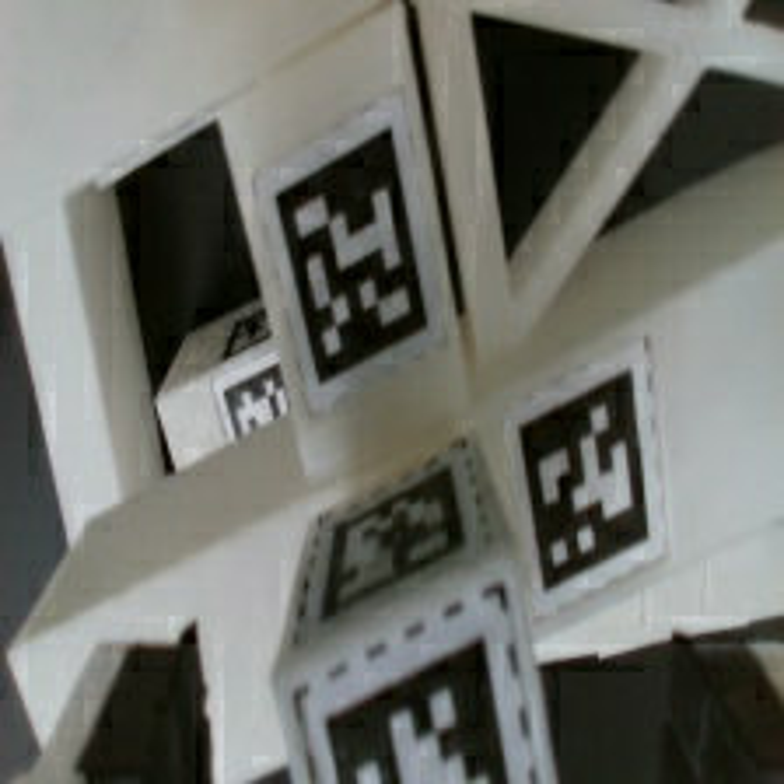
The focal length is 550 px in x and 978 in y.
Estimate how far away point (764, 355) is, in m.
0.100
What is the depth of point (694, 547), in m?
0.107
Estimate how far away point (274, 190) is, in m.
0.093
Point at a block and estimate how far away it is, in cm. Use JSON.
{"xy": [407, 656], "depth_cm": 6.9}
